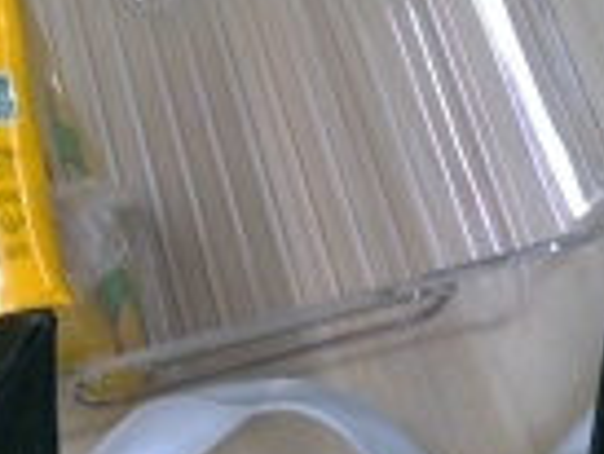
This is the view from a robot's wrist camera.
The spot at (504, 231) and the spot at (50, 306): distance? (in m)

about 0.16 meters

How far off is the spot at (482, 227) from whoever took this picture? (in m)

about 0.28 meters

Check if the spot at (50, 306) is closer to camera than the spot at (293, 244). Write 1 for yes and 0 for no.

1

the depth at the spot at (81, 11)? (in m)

about 0.30 meters

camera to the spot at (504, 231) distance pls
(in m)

about 0.28 meters

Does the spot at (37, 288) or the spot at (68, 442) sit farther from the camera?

the spot at (68, 442)

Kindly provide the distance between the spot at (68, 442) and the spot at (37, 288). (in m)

about 0.11 meters

